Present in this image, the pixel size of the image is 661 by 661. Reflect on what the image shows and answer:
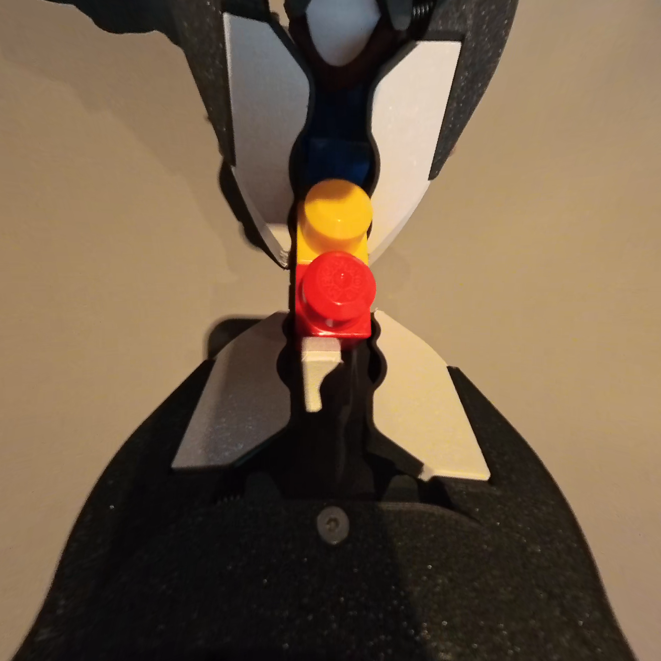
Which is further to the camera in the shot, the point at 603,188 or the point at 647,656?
the point at 603,188

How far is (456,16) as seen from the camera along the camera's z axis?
0.08 metres

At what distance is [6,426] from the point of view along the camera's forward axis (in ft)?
0.40

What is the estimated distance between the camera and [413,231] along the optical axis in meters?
0.18

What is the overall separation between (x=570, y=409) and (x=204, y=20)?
238mm

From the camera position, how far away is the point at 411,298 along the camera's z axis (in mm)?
164

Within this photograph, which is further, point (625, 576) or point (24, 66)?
point (24, 66)

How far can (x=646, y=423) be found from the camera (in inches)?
6.54

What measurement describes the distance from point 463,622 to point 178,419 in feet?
0.23

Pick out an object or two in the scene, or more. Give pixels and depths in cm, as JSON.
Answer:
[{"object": "red block", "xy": [333, 304], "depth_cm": 9.5}]

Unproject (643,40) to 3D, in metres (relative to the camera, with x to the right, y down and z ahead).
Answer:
(0.294, -0.273, 0.261)

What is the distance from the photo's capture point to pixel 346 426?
5.59 inches

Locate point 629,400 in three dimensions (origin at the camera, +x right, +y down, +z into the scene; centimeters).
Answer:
(18.1, 4.3, 16.8)

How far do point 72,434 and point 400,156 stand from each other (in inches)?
7.24

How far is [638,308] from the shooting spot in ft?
0.61

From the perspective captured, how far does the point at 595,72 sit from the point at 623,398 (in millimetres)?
278

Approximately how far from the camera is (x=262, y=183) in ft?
0.38

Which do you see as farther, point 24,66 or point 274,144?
point 24,66
